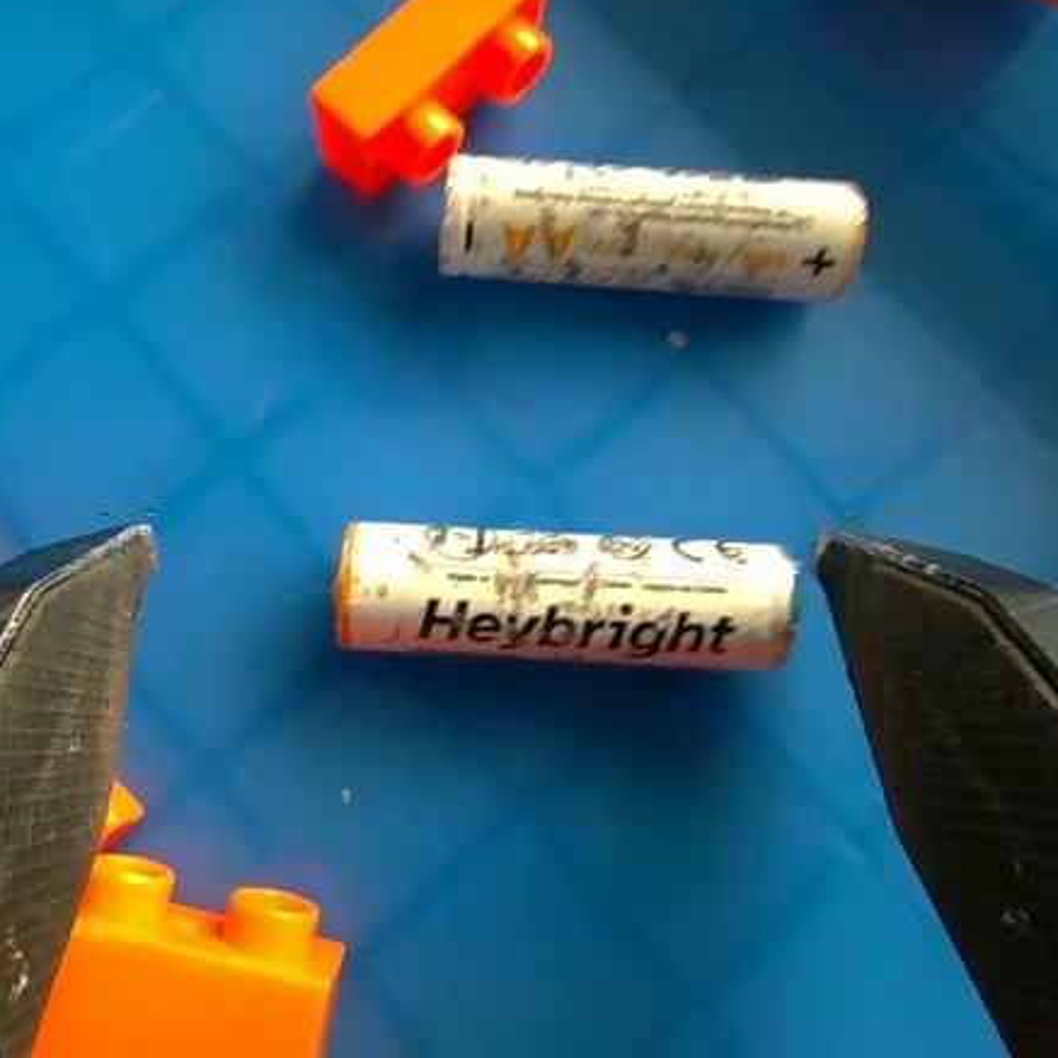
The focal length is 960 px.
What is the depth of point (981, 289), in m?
0.115
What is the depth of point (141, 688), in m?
0.109
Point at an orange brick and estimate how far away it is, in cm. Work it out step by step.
Position in the image: (432, 61)
Edge pixels: (391, 18), (474, 106)
Span in pixels = √((474 - 391)² + (106 - 18)²) = 121 px
True span ≈ 1.5 cm
Depth = focal length · true span / span in pixels = 960 · 1.5 / 121 = 11.9 cm
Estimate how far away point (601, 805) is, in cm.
10.3
